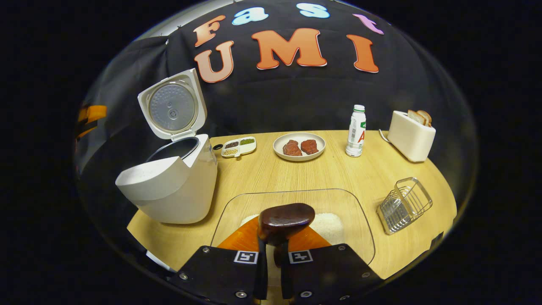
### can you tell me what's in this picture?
a fisheye view from a gripper of a wooden table with a rice cooker, a plate of food, a bottle, a toaster and a wire basket, with colourful letters on a dark backdrop behind.

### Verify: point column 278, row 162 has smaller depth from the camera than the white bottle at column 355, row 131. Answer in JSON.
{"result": false}

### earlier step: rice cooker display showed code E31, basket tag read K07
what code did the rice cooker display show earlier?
E31

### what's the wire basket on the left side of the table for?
the wire basket is actually on the right side

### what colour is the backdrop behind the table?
black

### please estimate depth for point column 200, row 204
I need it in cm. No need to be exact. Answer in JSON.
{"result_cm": 25}

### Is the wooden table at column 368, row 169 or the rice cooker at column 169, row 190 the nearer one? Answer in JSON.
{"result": "rice cooker"}

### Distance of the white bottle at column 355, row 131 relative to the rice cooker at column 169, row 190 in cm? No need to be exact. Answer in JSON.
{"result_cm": 51}

